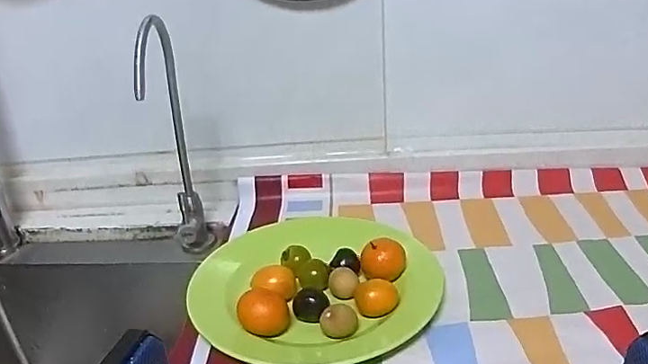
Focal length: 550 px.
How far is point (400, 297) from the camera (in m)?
0.46
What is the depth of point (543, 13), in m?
0.61
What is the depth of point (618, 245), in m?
0.54
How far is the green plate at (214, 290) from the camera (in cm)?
46.8
